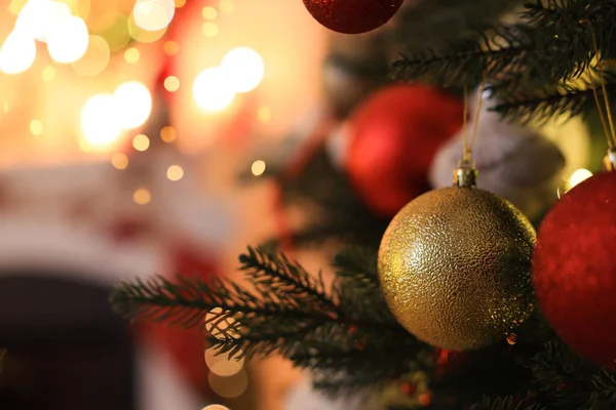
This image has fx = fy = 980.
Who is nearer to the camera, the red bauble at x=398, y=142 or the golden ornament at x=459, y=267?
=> The golden ornament
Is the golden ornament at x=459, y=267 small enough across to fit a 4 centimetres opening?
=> No
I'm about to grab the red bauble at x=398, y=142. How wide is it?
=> Approx. 6.4 centimetres
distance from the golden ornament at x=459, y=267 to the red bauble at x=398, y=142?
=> Approx. 14.2 centimetres
